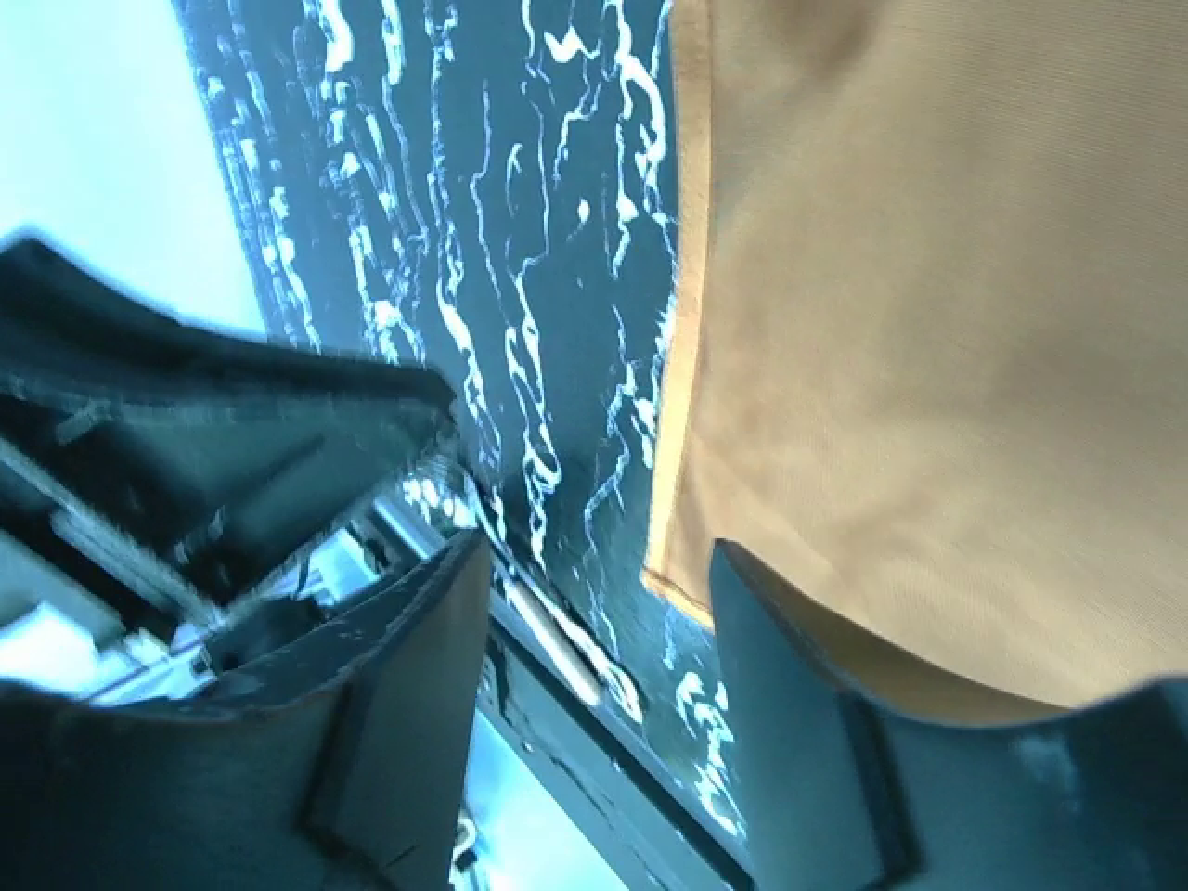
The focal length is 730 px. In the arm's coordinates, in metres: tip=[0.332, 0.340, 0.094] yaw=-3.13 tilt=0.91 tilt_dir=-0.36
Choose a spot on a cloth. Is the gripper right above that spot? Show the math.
Cloth: pixel (925, 407)
Spot straight below the gripper: (831, 415)
Error right in the image ≈ 0.023 m
Error up in the image ≈ 0.013 m
Image right, in the arm's axes = (cos(yaw), sin(yaw)) = (cos(-3.13), sin(-3.13)) = (-1.000, -0.012)
Image up, in the arm's axes = (-sin(yaw), cos(yaw)) = (0.012, -1.000)
Move = error right × image right + error up × image up = 0.023 × (-1.000, -0.012) + 0.013 × (0.012, -1.000) = (-0.023, -0.013) m
Target = tip + move = (0.332, 0.340) + (-0.023, -0.013) = (0.309, 0.327) m
Distance to move = √((-0.023)² + (-0.013)²) = 0.026 m
Lined up (within 0.02 m)? 0.026 ≥ 0.02, so no
